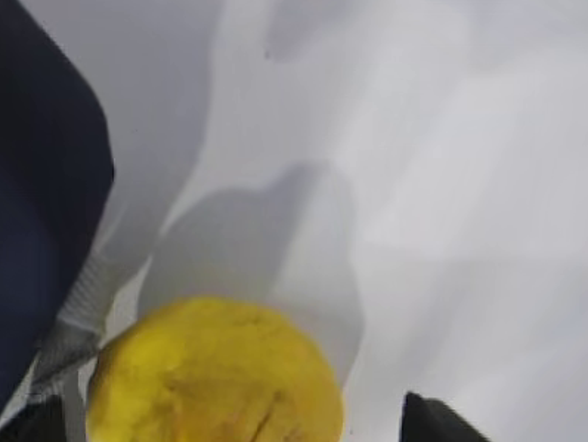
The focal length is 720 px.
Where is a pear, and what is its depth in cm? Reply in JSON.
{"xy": [213, 411], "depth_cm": 19.5}
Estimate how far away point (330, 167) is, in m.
0.255
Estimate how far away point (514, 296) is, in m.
0.244
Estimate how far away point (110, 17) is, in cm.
26.8
